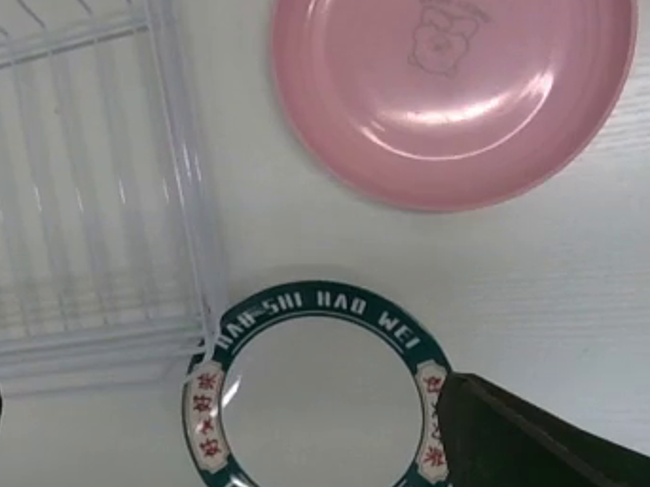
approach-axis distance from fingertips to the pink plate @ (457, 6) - 32.5 cm
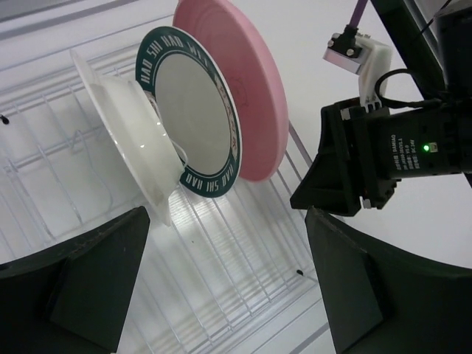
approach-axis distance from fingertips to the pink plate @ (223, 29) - 16.4 cm
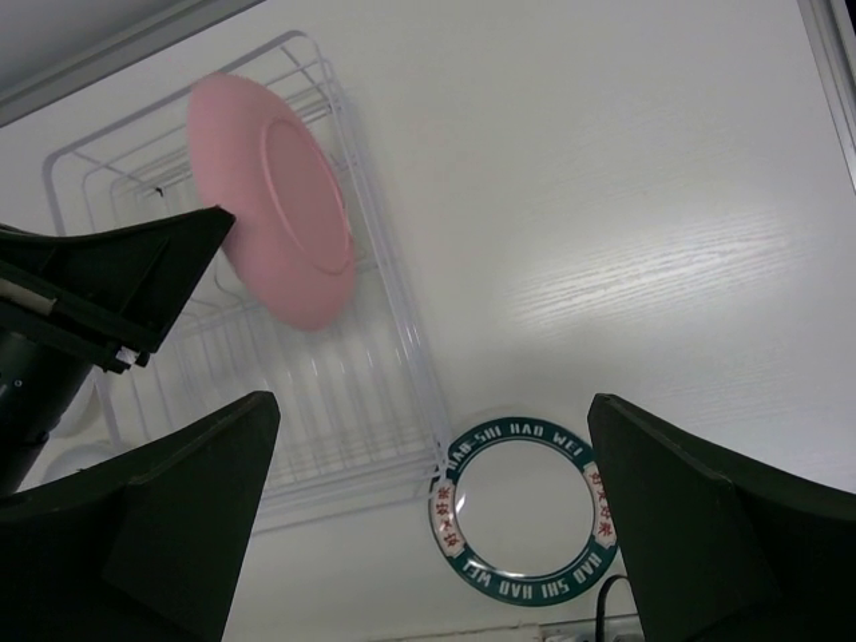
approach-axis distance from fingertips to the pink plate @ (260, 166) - 23.3 cm
